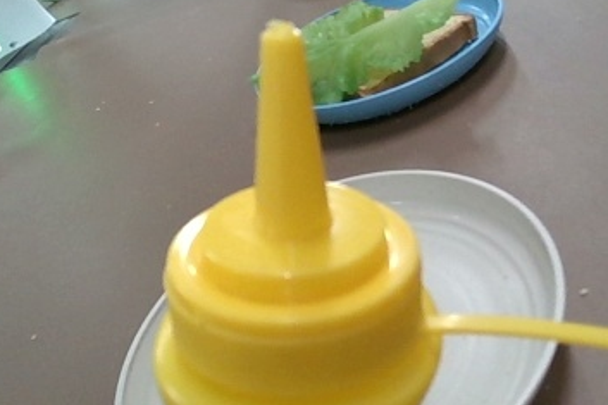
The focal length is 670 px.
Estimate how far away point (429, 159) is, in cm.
40.1
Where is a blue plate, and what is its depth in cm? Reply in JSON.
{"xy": [483, 0], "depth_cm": 51.7}
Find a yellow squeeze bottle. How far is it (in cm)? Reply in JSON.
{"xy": [298, 348], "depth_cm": 8.7}
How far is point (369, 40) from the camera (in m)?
0.454
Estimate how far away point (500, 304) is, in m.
0.281
